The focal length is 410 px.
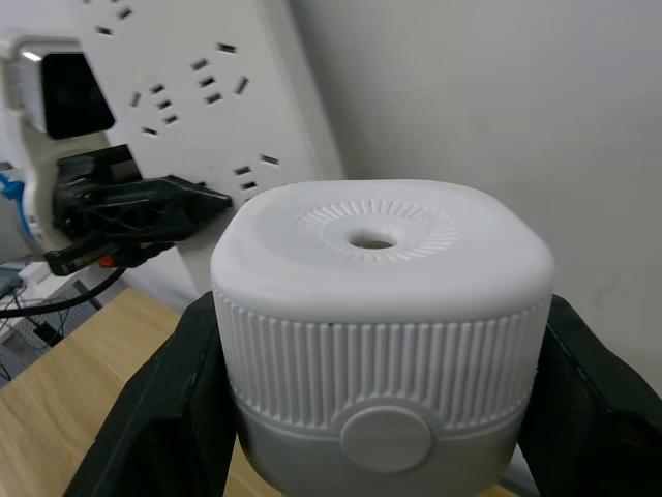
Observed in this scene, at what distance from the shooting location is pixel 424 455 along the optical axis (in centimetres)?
6.1

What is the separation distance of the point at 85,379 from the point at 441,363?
57.6 centimetres

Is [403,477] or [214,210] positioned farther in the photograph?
[214,210]

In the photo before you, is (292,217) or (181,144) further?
(181,144)

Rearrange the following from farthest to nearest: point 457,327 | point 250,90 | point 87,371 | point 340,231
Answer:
point 87,371 > point 250,90 > point 340,231 > point 457,327

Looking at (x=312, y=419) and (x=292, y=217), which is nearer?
(x=312, y=419)

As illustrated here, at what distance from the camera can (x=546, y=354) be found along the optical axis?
0.070 m

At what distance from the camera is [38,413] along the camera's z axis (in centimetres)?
48.6

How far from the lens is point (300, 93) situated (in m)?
0.138

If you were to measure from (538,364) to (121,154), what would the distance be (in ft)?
0.612

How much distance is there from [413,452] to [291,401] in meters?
0.020

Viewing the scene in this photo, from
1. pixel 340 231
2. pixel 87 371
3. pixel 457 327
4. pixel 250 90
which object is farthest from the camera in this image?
pixel 87 371

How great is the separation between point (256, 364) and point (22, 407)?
0.614m

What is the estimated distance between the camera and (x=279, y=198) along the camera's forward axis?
9.1cm

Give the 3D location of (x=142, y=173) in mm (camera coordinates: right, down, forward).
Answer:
(-85, -32, 181)

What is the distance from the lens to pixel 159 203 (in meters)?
0.160

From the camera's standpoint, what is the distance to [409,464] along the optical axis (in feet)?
0.203

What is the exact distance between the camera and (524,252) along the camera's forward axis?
0.064 meters

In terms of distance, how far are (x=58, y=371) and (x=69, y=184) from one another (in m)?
0.476

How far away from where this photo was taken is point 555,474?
0.066 m

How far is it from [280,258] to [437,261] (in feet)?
0.080

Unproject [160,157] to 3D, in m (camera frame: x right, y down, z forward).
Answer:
(-0.072, -0.037, 0.170)

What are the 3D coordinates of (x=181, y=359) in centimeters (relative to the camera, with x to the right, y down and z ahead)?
(-2.4, 1.9, 6.6)
